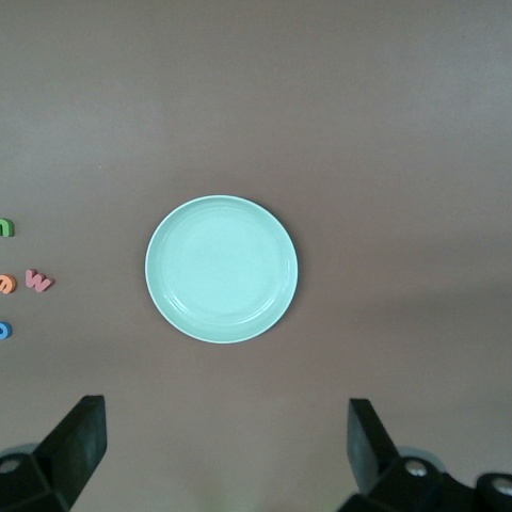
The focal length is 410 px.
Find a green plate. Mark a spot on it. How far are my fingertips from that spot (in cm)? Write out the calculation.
Where the fingertips would meet: pixel (230, 407), depth ≈ 16.4 cm
Green plate: pixel (221, 270), depth ≈ 55.9 cm
Forward = object depth - fingertip depth = 55.9 - 16.4 = 39.5 cm
Right of the fingertips ≈ -3.8 cm
Down from the fingertips ≈ -4.3 cm
Straight-line distance = √(forward² + right² + down²) = √(39.5² + (-3.8)² + (-4.3)²) = 39.9 cm
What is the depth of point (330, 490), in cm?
62.9
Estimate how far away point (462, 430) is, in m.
0.599
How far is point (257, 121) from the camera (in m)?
0.521
